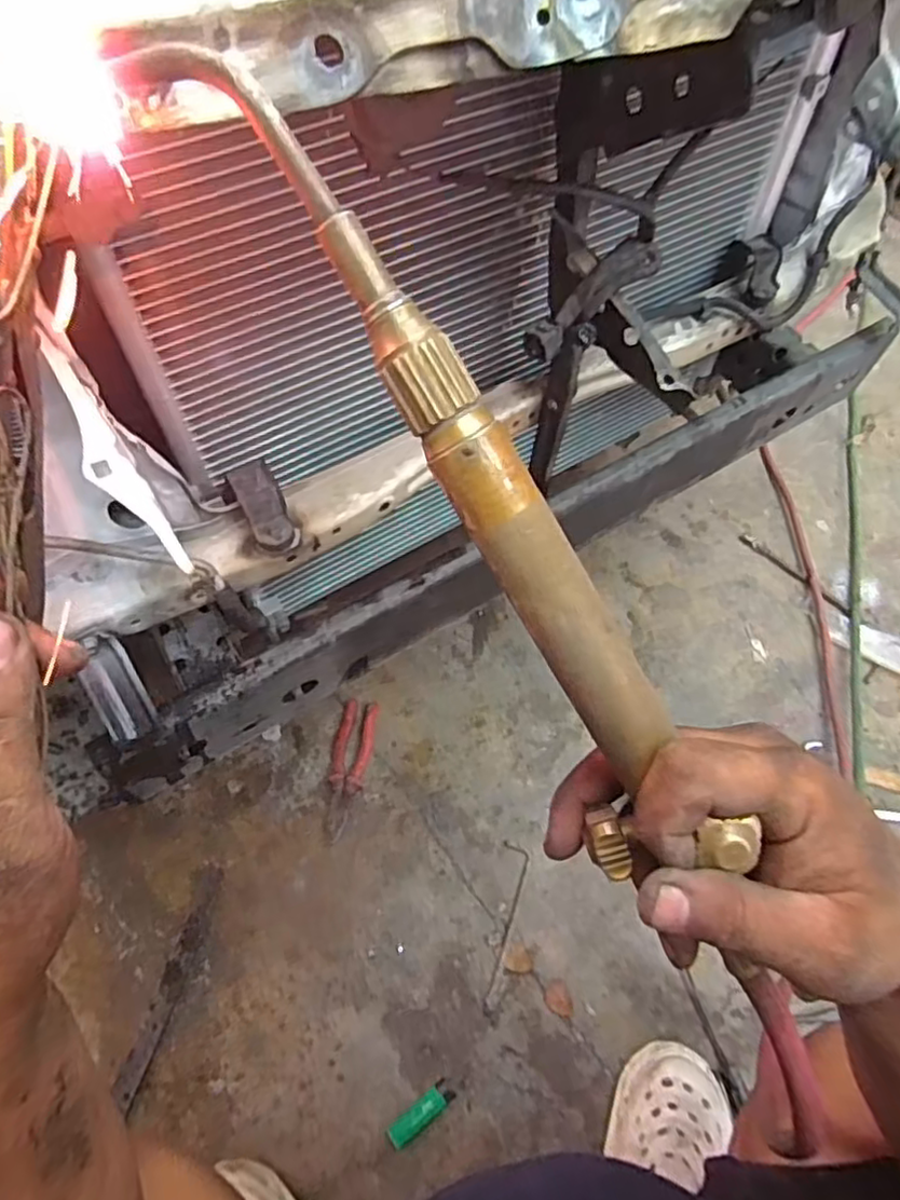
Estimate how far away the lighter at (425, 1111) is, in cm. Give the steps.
Opposite edges: (391, 1144), (451, 1089)
Physical size across the view ~ 9.2 cm
Size in the image = sqrt((451 - 391)**2 + (1144 - 1089)**2) = 81 px
Focal length ~ 670 px
Distance = focal length * physical size / size in the image = 670 * 9.2 / 81 = 76.1 cm
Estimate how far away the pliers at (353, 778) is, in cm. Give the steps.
Opposite edges: (357, 700), (332, 842)
Physical size across the view ~ 20.1 cm
Size in the image = sqrt((357 - 332)**2 + (842 - 700)**2) = 144 px
Distance = focal length * physical size / size in the image = 670 * 20.1 / 144 = 93.5 cm
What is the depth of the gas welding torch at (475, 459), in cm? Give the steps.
Opposite edges: (168, 42), (702, 866)
Physical size across the view ~ 32.4 cm
Size in the image = sqrt((702 - 168)**2 + (866 - 42)**2) = 982 px
Distance = focal length * physical size / size in the image = 670 * 32.4 / 982 = 22.1 cm
